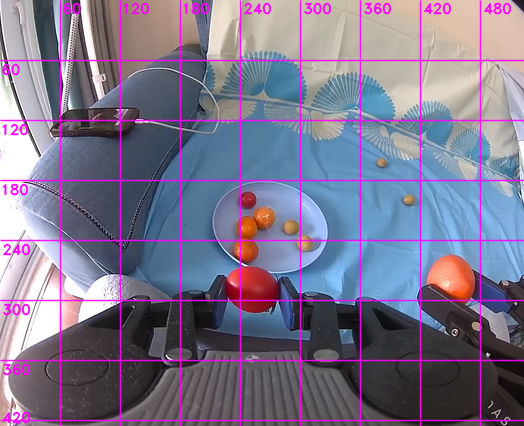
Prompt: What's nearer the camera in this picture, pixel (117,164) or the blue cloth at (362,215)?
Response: Pixel (117,164)

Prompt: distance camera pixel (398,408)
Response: 3.3 cm

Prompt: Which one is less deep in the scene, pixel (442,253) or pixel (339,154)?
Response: Pixel (442,253)

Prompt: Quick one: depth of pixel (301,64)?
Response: 66.1 cm

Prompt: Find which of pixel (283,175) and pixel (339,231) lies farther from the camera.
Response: Pixel (283,175)

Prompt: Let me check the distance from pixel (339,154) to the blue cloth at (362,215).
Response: 20.5 cm

